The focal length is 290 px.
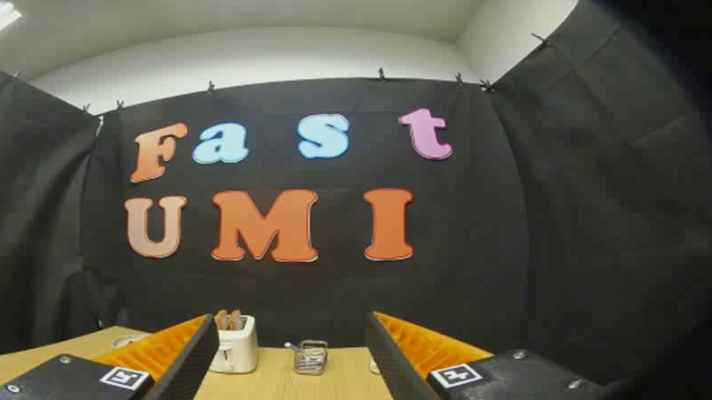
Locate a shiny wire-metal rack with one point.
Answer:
[310, 357]

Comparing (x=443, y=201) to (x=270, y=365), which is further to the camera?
(x=443, y=201)

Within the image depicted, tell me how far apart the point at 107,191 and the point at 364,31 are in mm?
2235

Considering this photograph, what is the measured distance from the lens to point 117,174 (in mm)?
979

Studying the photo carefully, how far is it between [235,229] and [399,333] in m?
0.984

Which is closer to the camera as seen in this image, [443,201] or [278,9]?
[443,201]

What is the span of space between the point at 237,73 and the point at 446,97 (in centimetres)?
125.0

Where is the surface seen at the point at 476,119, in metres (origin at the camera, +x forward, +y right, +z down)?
(1.223, 0.566, -0.417)

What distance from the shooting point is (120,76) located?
55.11 inches

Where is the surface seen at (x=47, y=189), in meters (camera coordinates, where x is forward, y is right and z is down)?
(0.675, -1.193, -0.082)

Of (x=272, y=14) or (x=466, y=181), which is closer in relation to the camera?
(x=466, y=181)

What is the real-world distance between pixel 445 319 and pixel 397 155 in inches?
29.35

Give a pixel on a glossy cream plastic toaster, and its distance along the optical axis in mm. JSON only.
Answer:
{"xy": [235, 344], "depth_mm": 599}

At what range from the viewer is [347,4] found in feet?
5.895

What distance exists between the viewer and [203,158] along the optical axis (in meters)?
1.043

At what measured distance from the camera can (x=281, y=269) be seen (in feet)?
3.215

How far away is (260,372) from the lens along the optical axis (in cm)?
64.8

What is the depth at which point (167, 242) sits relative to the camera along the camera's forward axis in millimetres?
949

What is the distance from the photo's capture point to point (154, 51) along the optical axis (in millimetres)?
1498
